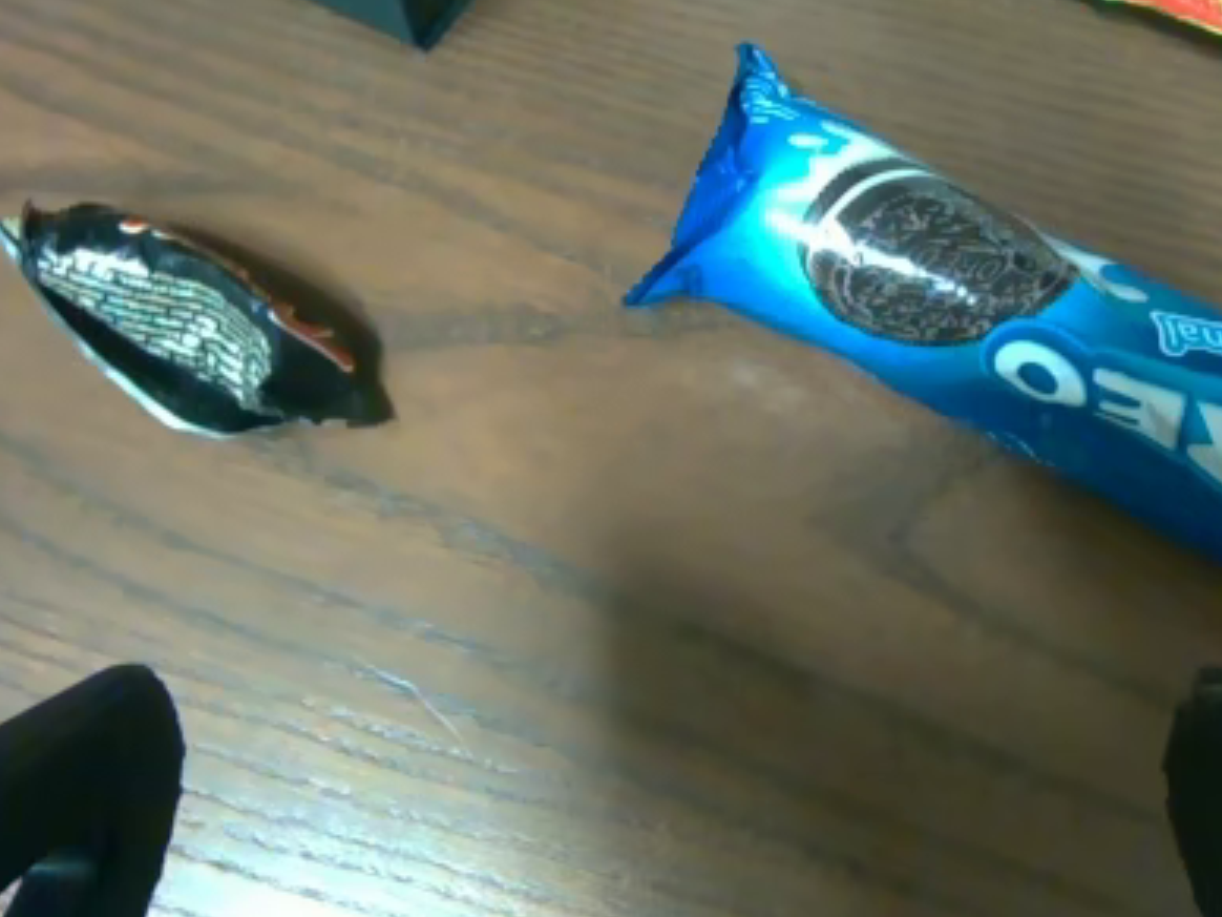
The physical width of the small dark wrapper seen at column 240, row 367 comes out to 34 mm.
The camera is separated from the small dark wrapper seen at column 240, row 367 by 188 mm.
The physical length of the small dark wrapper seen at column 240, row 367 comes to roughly 77 mm.
